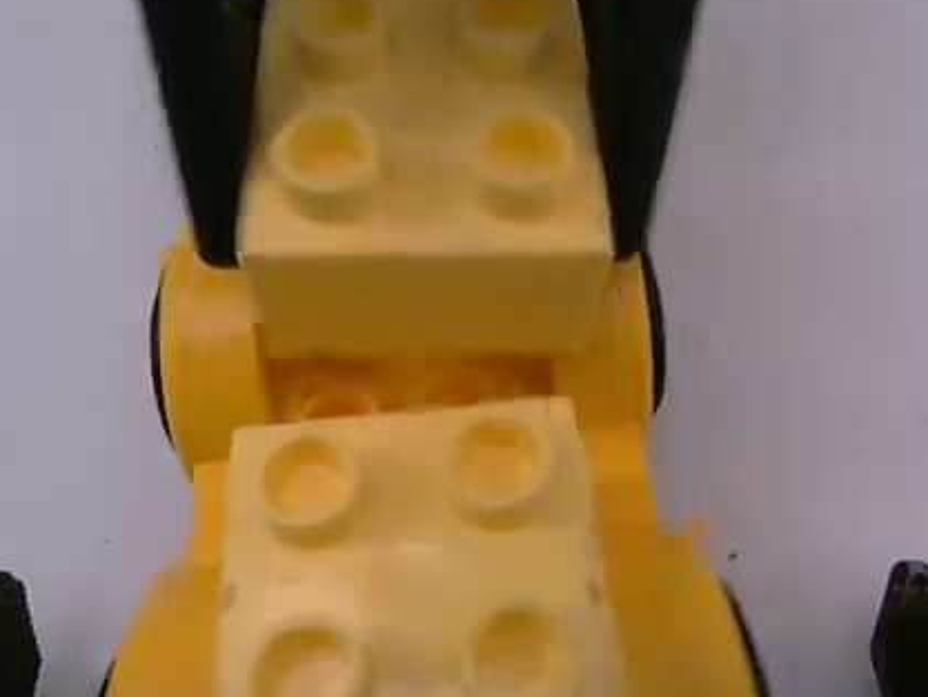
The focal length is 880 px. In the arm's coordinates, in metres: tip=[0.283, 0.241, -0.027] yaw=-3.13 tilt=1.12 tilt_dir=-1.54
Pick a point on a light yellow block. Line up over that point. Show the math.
Light yellow block: at (426, 214)
Going straight down, the gripper lands at: (452, 617)
Gap right in the picture ≈ 0.000 m
Gap up in the picture ≈ 0.023 m
Picture right, in the arm's axes = (cos(yaw), sin(yaw)) = (cos(-3.13), sin(-3.13)) = (-1.000, -0.012)
Picture up, in the arm's axes = (-sin(yaw), cos(yaw)) = (0.012, -1.000)
Move = gap right * picture right + gap up * picture up = 0.000 * (-1.000, -0.012) + 0.023 * (0.012, -1.000) = (0.000, -0.023) m
New position = tip + move = (0.283, 0.241) + (0.000, -0.023) = (0.283, 0.218) m
Length of the move = sqrt(0.000^2 + (-0.023)^2) = 0.023 m
Already lined up (within 0.02 m)? 0.023 >= 0.02, so no
